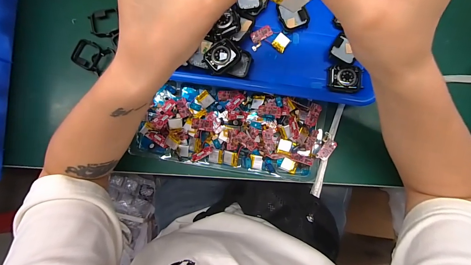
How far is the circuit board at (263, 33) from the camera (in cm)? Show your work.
Edge pixels: (251, 40), (271, 29)
True span ≈ 3.1 cm
Span in the image = sqrt((271 - 251)^2 + (40 - 29)^2) = 23 px
Focal length ≈ 250 px
Depth = focal length * true span / span in the image = 250 * 3.1 / 23 = 33.7 cm
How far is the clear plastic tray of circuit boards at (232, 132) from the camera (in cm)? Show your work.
Edge pixels: (146, 116), (336, 147)
True span ≈ 25.8 cm
Span in the image = sqrt((336 - 146)^2 + (147 - 116)^2) = 193 px
Depth = focal length * true span / span in the image = 250 * 25.8 / 193 = 33.4 cm
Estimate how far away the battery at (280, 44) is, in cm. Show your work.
Edge pixels: (286, 36), (275, 49)
True span ≈ 2.3 cm
Span in the image = sqrt((286 - 275)^2 + (49 - 36)^2) = 17 px
Depth = focal length * true span / span in the image = 250 * 2.3 / 17 = 33.8 cm
